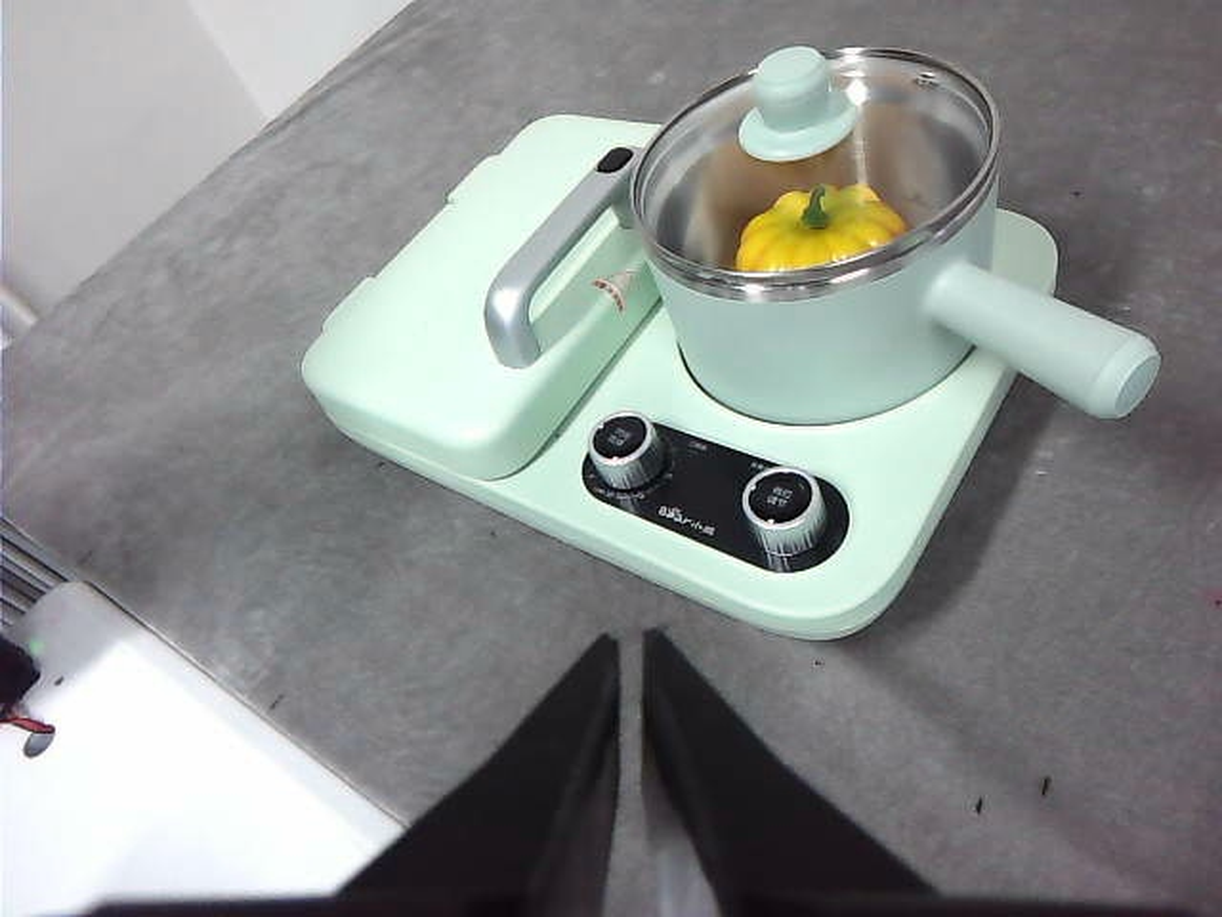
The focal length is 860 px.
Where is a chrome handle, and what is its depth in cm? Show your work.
Pixel: (604, 190)
Edge pixels: (493, 350), (634, 150)
Size in the image = √((634 - 493)² + (350 - 150)²) = 245 px
Real size ≈ 13.1 cm
Distance from the camera = focal length · real size / size in the image = 860 · 13.1 / 245 = 46.0 cm
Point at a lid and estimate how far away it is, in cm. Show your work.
Pixel: (919, 142)
Edge pixels: (636, 173), (993, 173)
Size in the image = 993 - 636 = 357 px
Real size ≈ 15.5 cm
Distance from the camera = focal length · real size / size in the image = 860 · 15.5 / 357 = 37.3 cm
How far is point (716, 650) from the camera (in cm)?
40.5
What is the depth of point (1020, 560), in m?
0.389
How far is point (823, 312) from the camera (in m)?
0.342
